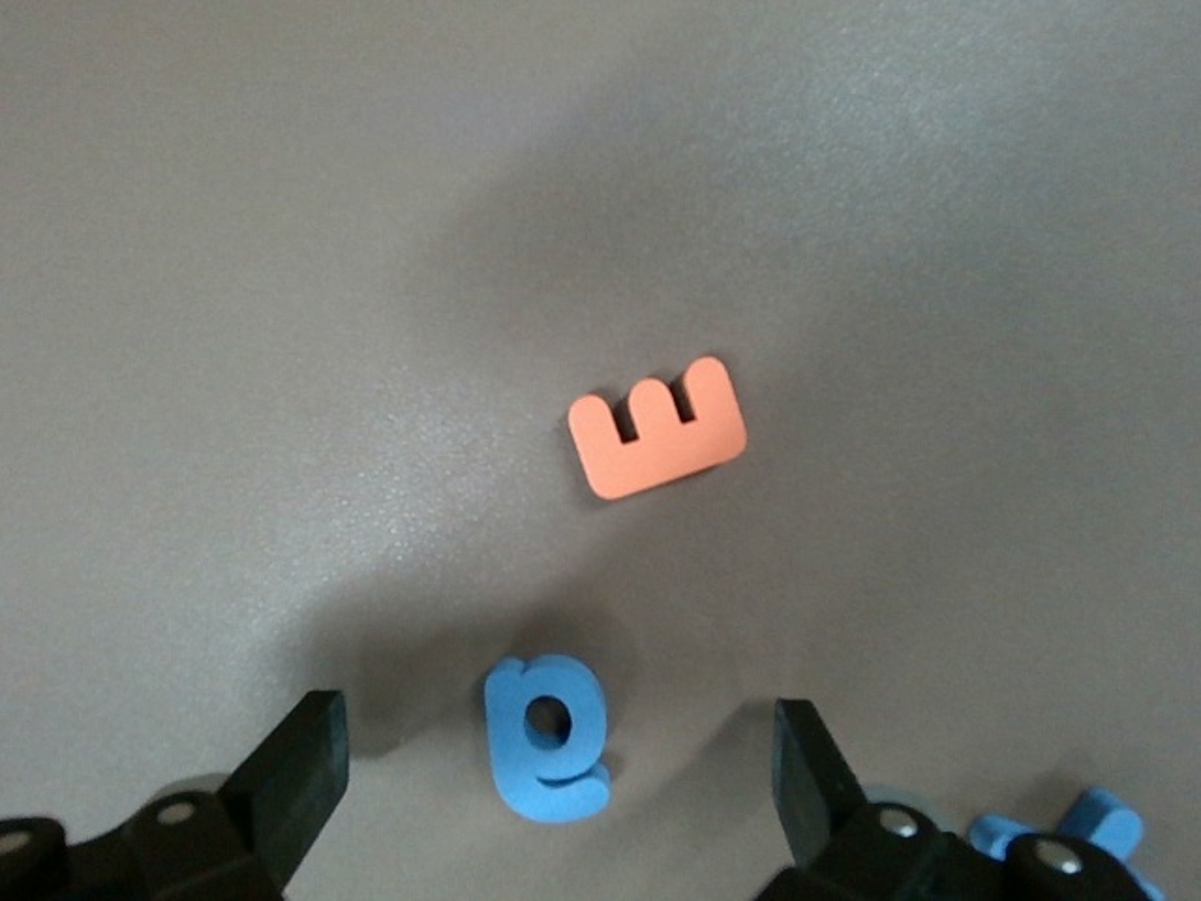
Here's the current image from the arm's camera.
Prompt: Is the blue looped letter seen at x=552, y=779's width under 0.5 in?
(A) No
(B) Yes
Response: (A) No

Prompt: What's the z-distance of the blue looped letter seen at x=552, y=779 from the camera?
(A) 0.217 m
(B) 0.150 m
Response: (B) 0.150 m

